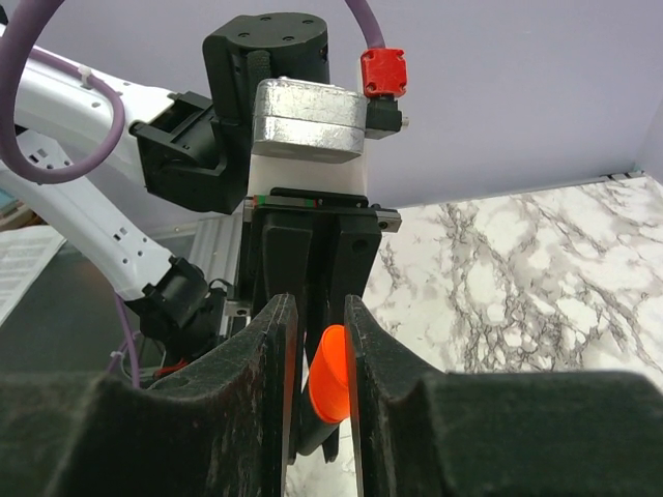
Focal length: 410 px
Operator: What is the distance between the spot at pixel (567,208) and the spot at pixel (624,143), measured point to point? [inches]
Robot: ~7.5 in
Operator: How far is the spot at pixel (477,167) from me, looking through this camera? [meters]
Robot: ~0.746 m
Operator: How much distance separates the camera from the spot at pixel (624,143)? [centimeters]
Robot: ~73.0 cm
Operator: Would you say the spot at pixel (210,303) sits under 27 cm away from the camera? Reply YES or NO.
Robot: NO
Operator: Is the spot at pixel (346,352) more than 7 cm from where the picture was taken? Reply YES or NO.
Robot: YES
